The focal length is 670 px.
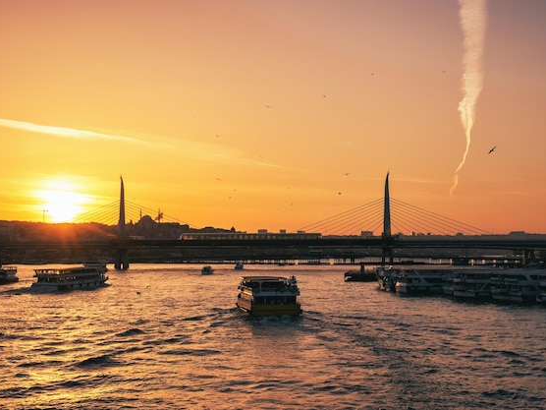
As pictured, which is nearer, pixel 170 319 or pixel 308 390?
pixel 308 390

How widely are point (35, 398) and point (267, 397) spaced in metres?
14.1

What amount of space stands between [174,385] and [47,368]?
11607 mm

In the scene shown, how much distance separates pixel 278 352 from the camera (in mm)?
55312

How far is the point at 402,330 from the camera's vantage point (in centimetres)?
6712

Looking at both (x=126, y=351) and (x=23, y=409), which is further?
(x=126, y=351)

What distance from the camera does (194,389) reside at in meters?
42.6

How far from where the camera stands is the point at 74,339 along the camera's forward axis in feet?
204

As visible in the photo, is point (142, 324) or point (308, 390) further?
point (142, 324)

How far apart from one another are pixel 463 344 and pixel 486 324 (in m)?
14.7

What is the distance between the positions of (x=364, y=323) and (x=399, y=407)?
110 ft

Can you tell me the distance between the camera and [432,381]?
44138 millimetres

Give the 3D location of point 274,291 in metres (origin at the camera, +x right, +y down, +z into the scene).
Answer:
(0.17, 9.98, 77.19)

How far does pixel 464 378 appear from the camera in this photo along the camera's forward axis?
1789 inches

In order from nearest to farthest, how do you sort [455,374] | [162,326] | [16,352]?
1. [455,374]
2. [16,352]
3. [162,326]

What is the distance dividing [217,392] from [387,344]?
21362 mm

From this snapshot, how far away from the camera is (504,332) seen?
6629 cm

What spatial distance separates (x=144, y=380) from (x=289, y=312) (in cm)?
3323

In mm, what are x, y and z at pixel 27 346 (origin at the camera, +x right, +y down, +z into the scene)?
(-21454, 12394, 58528)

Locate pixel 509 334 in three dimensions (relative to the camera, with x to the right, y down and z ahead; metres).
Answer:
(22.86, 12.56, 64.91)

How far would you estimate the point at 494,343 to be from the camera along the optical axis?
5971 cm

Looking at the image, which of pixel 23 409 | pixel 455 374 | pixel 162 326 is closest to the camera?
pixel 23 409

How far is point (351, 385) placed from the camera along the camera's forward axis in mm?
43458
